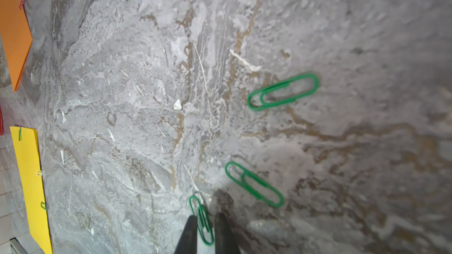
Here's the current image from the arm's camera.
1. Tell me the sideways distance I'd have to cover to line up with the green paperclip at (203, 221). [meters] Tell me briefly.
Roughly 0.004 metres to the left.
2. Along the gripper's forward direction, how far do the fingertips have left to the green paperclip at (203, 221) in meters? Tell me briefly.
Close to 0.008 metres.
